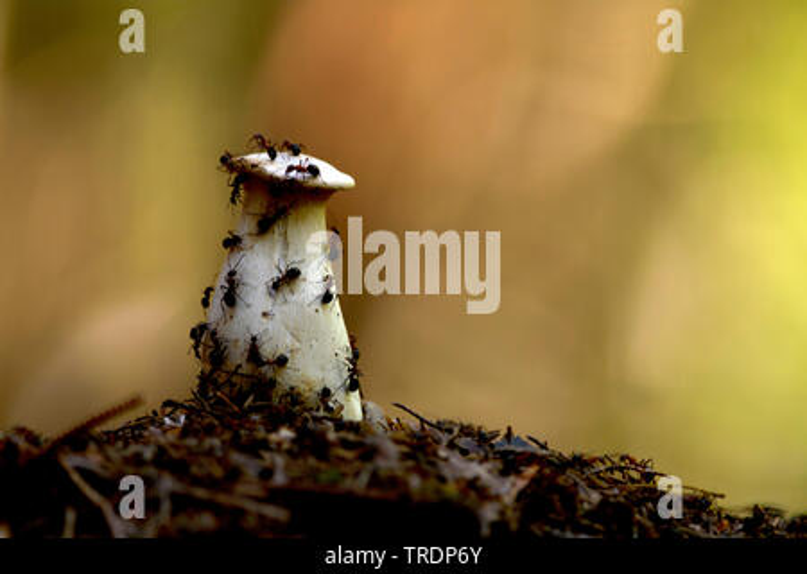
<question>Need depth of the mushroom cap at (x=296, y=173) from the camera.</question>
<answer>Looks like 0.237 metres.</answer>
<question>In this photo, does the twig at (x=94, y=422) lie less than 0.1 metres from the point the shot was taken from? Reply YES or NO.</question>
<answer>NO</answer>
